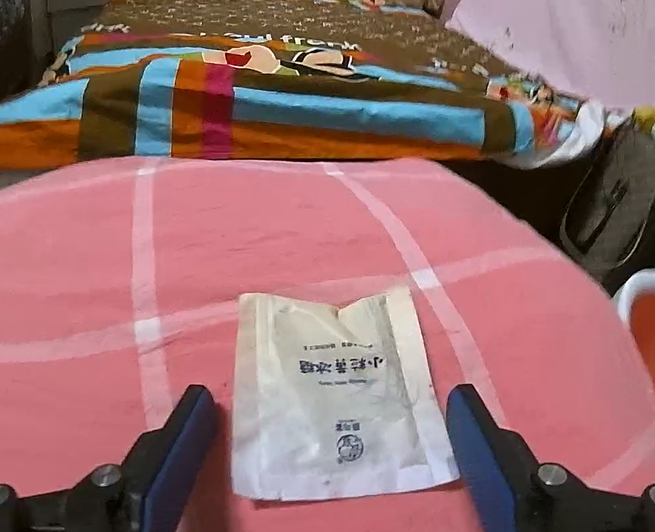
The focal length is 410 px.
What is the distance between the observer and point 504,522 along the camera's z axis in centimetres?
6.6

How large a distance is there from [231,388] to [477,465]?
0.07 metres

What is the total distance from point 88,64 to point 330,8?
1.03 meters

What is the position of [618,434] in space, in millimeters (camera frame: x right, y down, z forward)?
(116, 65, 122)

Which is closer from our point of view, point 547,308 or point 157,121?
point 547,308

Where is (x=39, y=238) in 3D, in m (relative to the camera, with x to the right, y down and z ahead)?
(-0.131, -0.015, 0.152)

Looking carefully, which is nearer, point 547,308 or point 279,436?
point 279,436

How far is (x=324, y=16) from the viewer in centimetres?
118.3

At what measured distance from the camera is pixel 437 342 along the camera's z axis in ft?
0.46

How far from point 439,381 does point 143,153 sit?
45.7 centimetres

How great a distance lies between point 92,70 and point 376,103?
19.05 inches

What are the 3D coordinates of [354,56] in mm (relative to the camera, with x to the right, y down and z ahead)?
(58, -457, 808)

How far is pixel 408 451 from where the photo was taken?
10.6 centimetres

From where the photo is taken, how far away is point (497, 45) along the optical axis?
130.5 cm

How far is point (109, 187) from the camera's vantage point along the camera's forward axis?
0.18 meters

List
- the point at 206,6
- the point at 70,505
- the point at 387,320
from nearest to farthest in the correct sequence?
the point at 70,505, the point at 387,320, the point at 206,6

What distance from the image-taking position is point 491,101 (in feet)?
2.08

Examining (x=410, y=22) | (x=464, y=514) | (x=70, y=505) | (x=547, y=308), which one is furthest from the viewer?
(x=410, y=22)

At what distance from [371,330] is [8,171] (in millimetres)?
500

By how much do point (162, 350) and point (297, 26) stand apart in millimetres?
1147

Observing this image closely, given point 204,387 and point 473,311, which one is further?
point 473,311

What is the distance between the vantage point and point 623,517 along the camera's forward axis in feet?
0.19

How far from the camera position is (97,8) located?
1.41m
